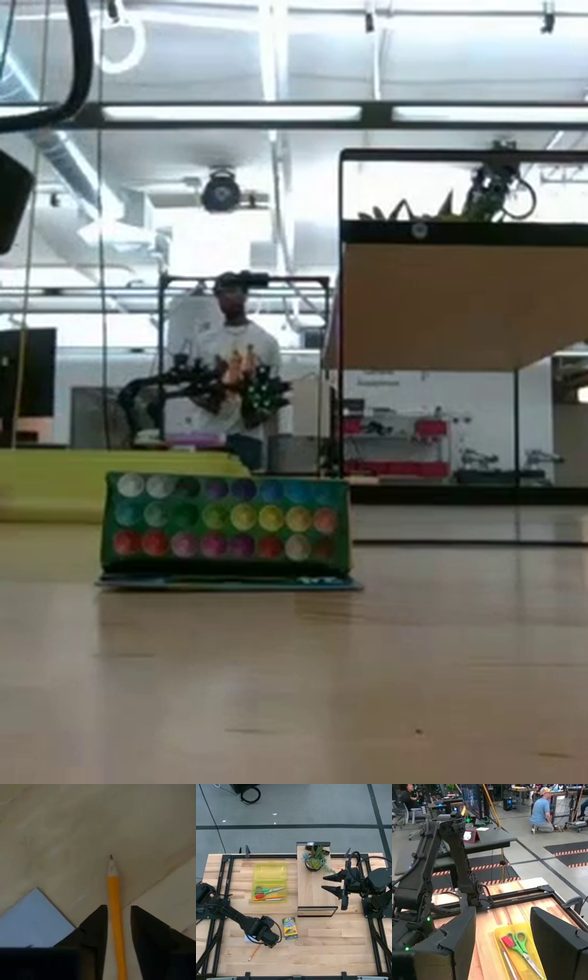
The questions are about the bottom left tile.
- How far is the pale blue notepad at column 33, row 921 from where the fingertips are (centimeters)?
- Roughly 6.6 cm
